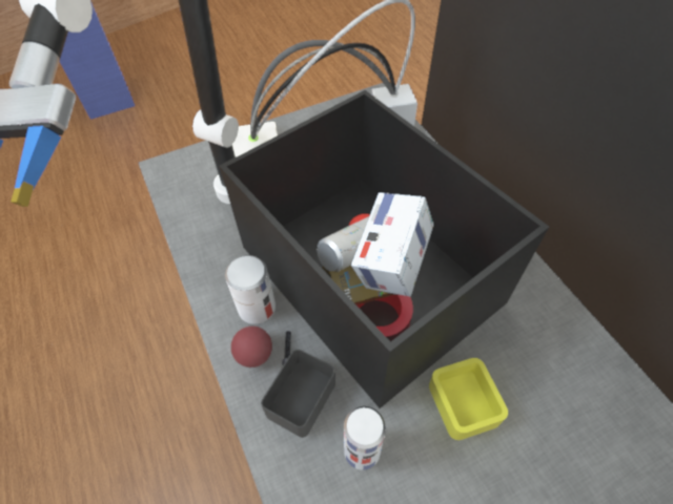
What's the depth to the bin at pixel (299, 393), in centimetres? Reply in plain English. 77.3 centimetres or so.
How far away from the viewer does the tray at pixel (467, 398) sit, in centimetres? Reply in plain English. Maybe 76.4 centimetres.
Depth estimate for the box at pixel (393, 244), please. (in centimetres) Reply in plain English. It's 65.6 centimetres away.
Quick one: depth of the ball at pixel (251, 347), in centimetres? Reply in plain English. Depth: 75.6 centimetres.
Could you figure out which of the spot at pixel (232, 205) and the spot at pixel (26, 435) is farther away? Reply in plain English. The spot at pixel (26, 435) is further.
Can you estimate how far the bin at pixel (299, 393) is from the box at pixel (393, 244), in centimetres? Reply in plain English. The distance is about 29.6 centimetres.
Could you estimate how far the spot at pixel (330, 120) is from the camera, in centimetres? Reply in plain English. Looks like 85.0 centimetres.
